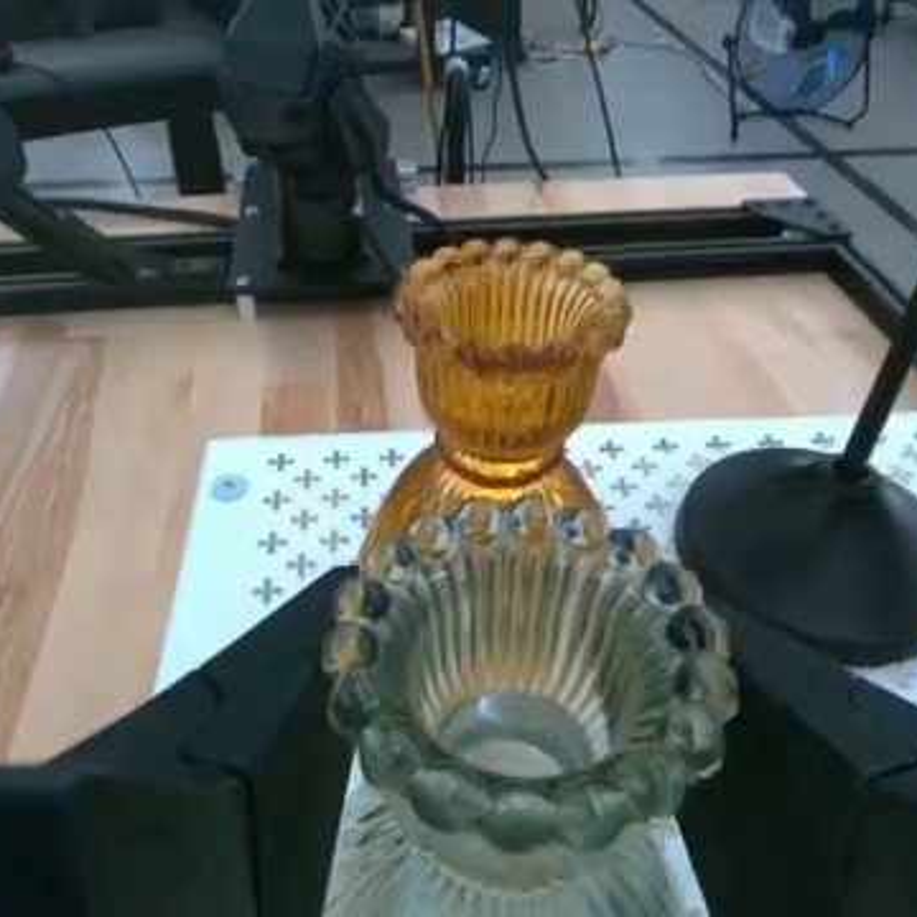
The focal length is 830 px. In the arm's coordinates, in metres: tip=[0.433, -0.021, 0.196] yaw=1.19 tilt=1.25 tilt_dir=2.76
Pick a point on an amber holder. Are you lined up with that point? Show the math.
Amber holder: pixel (508, 357)
Spot straight below the gripper: below the picture
Gap right in the picture ≈ 0.003 m
Gap up in the picture ≈ 0.038 m
Picture right, in the arm's axes = (cos(yaw), sin(yaw)) = (cos(1.19), sin(1.19)) = (0.372, 0.928)
Picture up, in the arm's axes = (-sin(yaw), cos(yaw)) = (-0.928, 0.372)
Move = gap right * picture right + gap up * picture up = 0.003 * (0.372, 0.928) + 0.038 * (-0.928, 0.372) = (-0.034, 0.017) m
Goal = tip + move = (0.433, -0.021) + (-0.034, 0.017) = (0.399, -0.004) m
Length of the move = sqrt((-0.034)^2 + 0.017^2) = 0.038 m
Lined up (within 0.02 m)? 0.038 >= 0.02, so no
